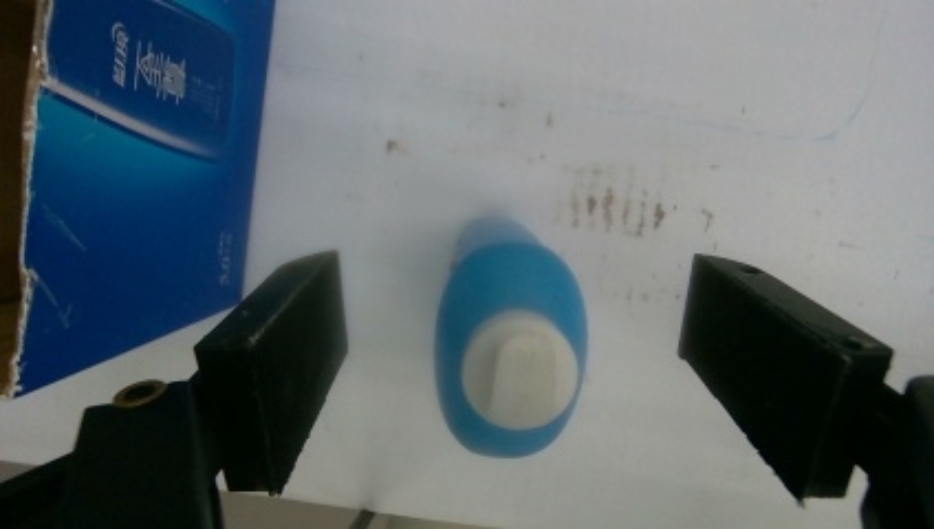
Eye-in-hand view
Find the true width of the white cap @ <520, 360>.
3.1 cm.
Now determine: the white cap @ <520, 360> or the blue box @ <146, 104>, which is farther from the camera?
The blue box.
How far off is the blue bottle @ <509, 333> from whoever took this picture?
12.9 cm.
